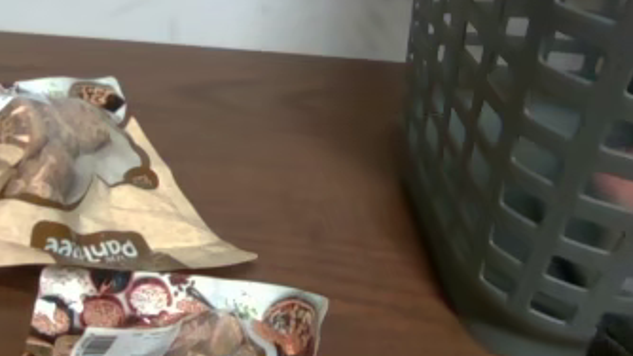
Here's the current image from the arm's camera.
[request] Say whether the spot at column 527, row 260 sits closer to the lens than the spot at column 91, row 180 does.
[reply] yes
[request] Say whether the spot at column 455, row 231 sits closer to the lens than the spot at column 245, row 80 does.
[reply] yes
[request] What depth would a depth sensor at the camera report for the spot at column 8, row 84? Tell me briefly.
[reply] It's about 48.6cm away.
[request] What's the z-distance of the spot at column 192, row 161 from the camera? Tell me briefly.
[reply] That's 43.4cm.
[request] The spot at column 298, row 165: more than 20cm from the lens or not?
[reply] yes
